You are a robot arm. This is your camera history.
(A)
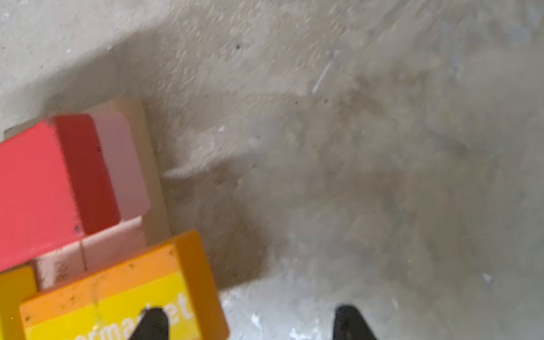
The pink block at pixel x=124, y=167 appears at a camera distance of 12.9 centimetres.
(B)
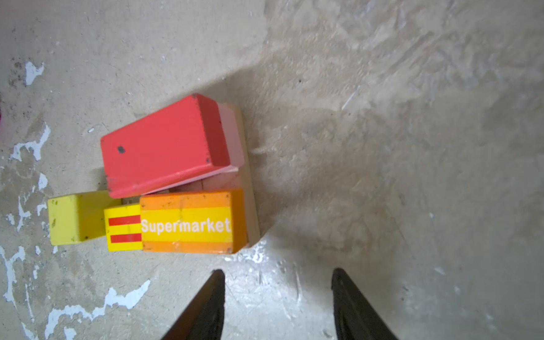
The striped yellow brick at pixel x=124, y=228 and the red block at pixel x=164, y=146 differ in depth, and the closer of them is the red block.
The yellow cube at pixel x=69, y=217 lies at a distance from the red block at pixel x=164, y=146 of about 10.2 centimetres.
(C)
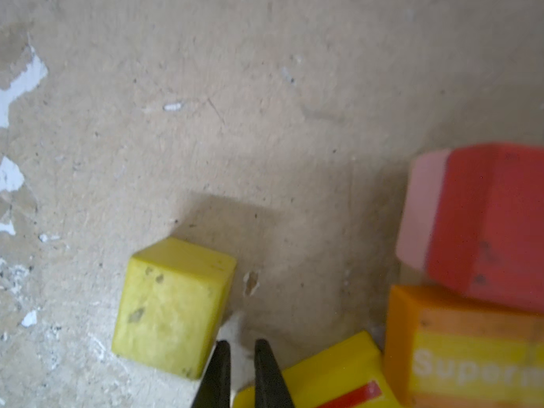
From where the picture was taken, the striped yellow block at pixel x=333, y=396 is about 9.2 centimetres away.
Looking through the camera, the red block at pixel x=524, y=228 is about 5.7 centimetres away.
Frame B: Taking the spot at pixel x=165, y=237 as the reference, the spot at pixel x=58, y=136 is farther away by 7.8 centimetres.
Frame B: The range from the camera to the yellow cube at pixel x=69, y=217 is 13.6 centimetres.
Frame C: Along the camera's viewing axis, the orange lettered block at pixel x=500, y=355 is 7.1 centimetres out.
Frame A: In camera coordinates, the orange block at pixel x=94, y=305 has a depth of 12.8 centimetres.
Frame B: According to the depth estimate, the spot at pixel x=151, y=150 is 9.2 centimetres from the camera.
